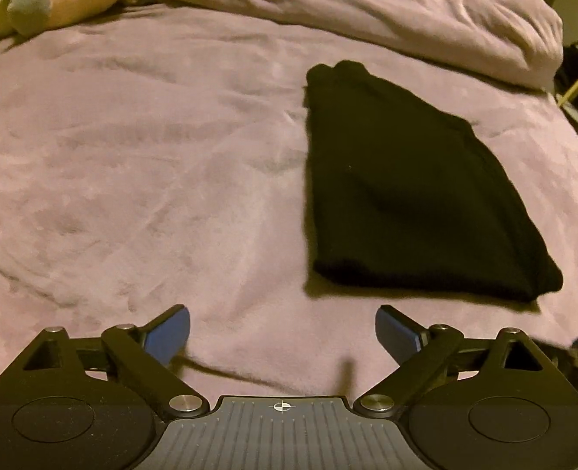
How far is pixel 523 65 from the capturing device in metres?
0.472

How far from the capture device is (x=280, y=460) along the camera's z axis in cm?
4.7

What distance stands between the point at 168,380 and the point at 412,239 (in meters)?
0.184

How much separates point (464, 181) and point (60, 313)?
12.97 inches

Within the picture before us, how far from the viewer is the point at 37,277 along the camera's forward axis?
0.179 meters

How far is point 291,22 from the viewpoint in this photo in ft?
1.619

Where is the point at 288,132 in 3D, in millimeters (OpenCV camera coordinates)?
(0, -94, 288)

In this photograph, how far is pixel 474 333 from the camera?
200 mm

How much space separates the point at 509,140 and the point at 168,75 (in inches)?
19.12

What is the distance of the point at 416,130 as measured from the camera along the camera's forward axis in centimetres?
29.0

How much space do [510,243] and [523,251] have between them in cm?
1.5

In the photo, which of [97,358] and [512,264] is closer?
[97,358]

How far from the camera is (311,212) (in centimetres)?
24.0

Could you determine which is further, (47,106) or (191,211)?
(47,106)

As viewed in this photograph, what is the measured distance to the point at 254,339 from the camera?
180mm

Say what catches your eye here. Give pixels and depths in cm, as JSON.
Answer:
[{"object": "black folded garment", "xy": [410, 186], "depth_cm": 22.7}, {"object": "purple bedspread", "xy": [106, 160], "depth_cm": 24.4}]

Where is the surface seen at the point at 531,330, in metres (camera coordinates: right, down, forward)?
(0.205, 0.081, 0.210)

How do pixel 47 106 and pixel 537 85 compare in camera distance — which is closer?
pixel 47 106
